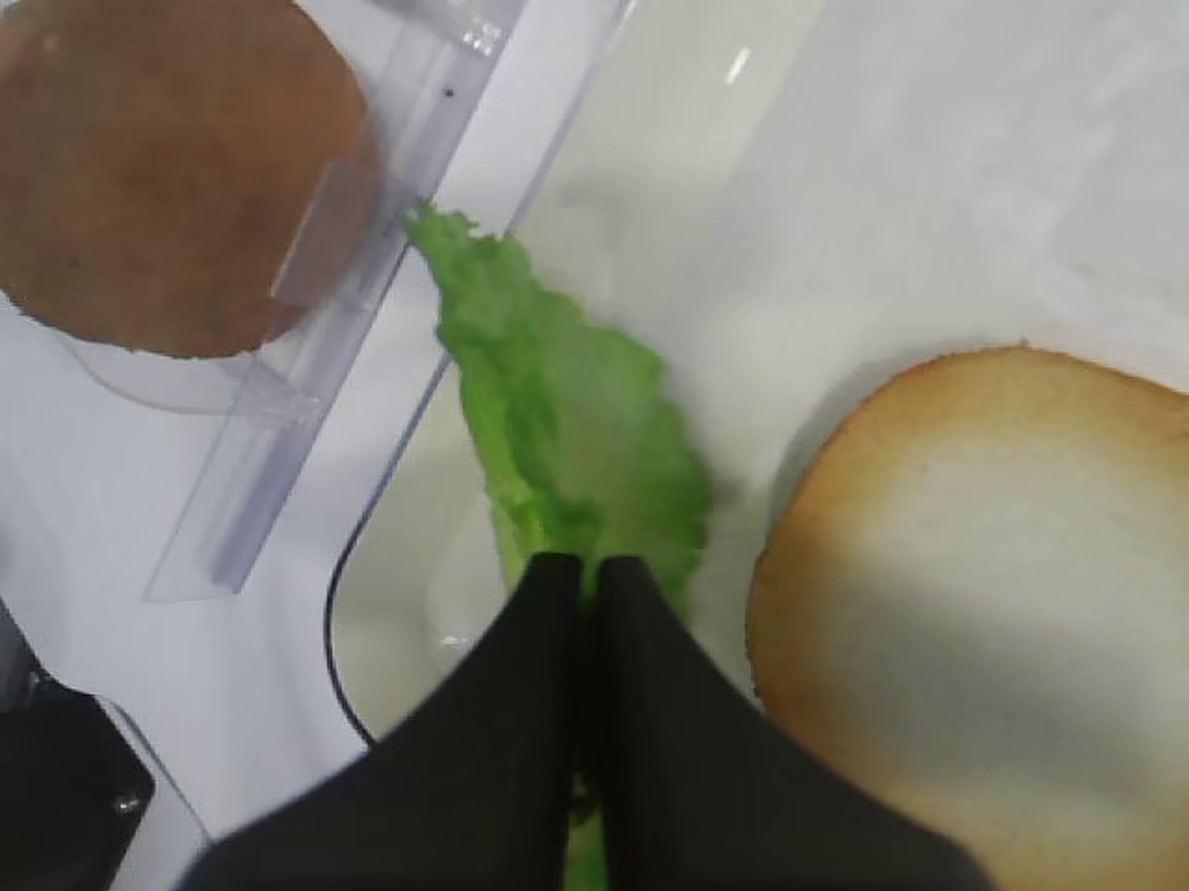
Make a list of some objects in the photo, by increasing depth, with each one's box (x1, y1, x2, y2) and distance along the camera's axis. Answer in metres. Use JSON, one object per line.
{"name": "round bread slice", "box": [747, 347, 1189, 891], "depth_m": 0.149}
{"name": "round bread slice", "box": [0, 0, 364, 356], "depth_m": 0.204}
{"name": "clear plastic holder", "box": [147, 0, 524, 603], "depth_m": 0.245}

